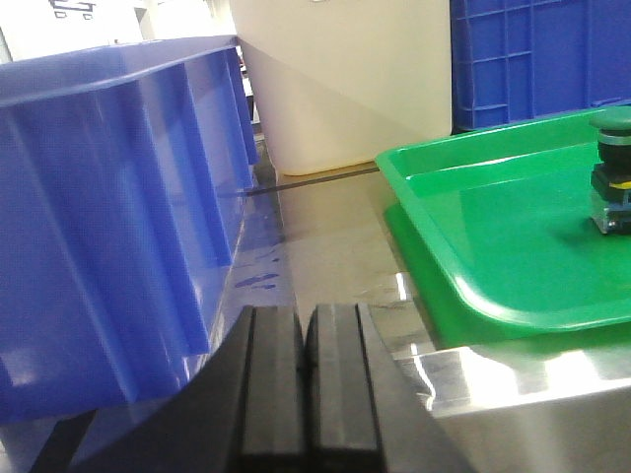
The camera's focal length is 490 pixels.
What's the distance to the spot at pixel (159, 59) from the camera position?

Close to 22.9 cm.

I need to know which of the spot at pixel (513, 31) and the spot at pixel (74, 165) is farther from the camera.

The spot at pixel (513, 31).

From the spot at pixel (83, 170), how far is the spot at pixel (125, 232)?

They're about 3.0 cm apart.

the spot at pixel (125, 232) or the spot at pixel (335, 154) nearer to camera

The spot at pixel (125, 232) is in front.

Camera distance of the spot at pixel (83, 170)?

19.5 cm, roughly.

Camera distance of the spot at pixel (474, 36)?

I'd say 54.2 cm.

